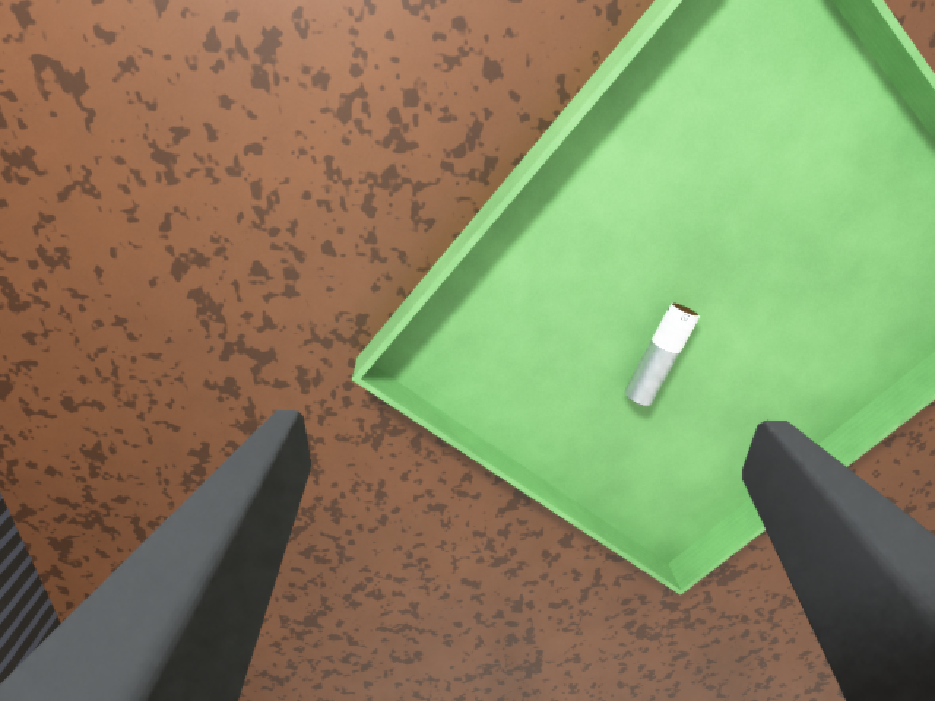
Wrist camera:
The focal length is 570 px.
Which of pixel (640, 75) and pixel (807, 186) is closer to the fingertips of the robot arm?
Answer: Pixel (640, 75).
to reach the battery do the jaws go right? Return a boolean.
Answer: True
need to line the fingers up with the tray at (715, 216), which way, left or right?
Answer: Right.
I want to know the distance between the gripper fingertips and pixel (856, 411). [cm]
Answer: 28.6 centimetres.
